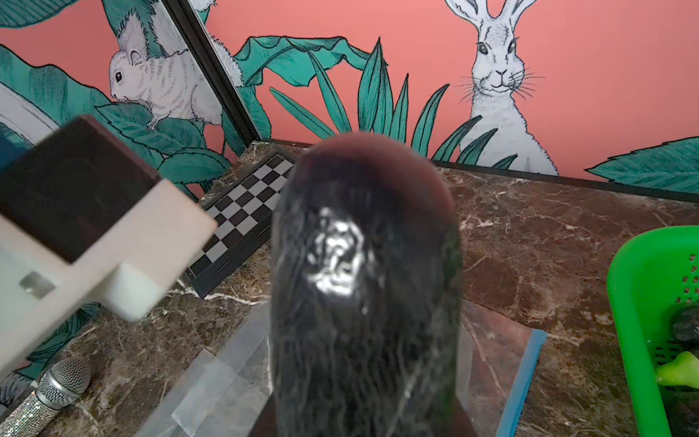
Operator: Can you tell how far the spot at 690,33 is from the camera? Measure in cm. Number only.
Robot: 33.3
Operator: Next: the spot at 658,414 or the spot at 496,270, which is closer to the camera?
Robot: spot at 658,414
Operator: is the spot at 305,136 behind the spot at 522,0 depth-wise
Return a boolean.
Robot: true
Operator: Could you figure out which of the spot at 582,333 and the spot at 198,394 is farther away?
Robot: spot at 198,394
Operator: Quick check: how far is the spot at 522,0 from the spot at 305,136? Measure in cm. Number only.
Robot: 45.1
